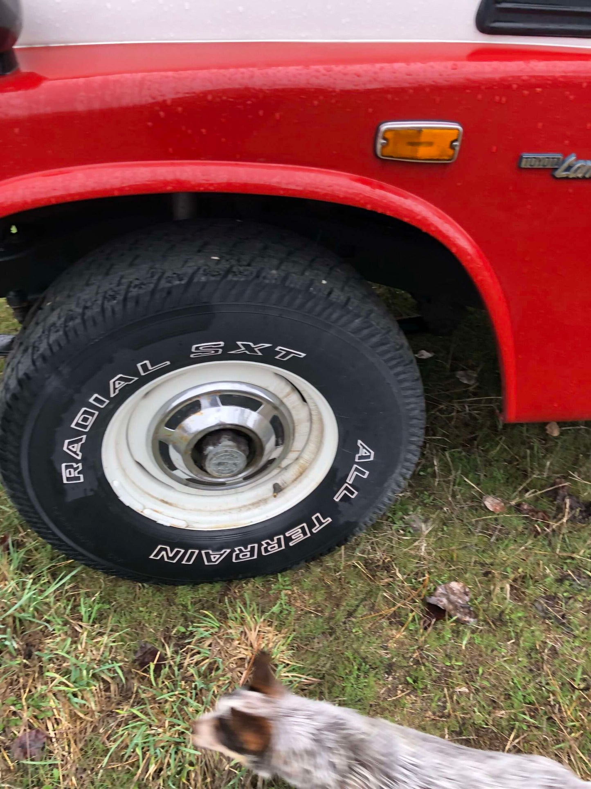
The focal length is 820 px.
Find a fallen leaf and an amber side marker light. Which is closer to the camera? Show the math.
Fallen leaf: pixel (453, 601), depth ≈ 161.4 cm
Amber side marker light: pixel (419, 141), depth ≈ 117.5 cm
Depths: 117.5 < 161.4
Closer to the camera: amber side marker light
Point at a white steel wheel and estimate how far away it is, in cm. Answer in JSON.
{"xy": [220, 444], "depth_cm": 147.7}
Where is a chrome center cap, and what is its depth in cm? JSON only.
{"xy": [221, 435], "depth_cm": 148.3}
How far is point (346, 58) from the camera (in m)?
1.15
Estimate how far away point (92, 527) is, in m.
1.47
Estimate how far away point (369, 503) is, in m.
1.57
